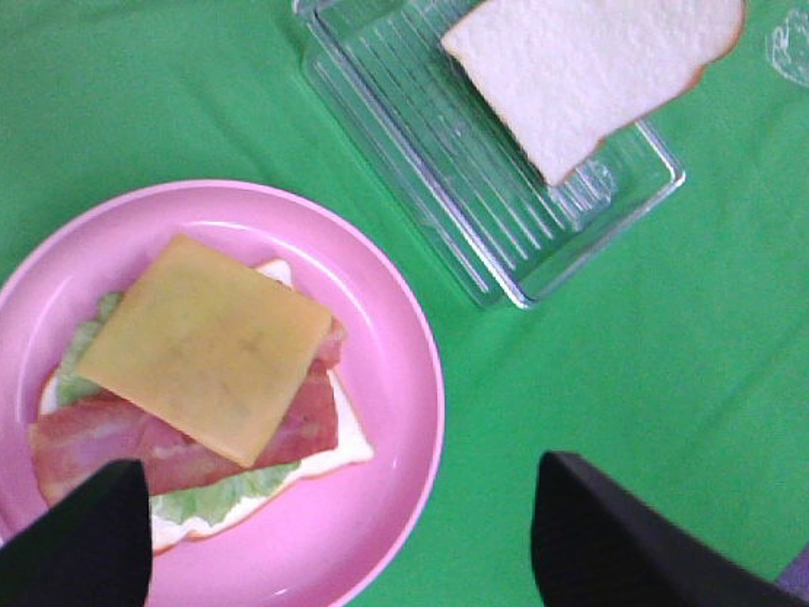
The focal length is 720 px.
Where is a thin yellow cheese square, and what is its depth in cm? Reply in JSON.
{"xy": [207, 343], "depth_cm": 32.0}
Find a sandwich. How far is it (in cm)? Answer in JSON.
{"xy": [201, 375], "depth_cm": 31.5}
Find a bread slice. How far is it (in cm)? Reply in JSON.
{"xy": [567, 72], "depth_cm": 39.0}
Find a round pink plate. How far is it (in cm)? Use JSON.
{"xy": [247, 587], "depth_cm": 32.6}
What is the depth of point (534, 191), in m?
0.428
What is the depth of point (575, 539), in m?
0.103
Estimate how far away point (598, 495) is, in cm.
10.0
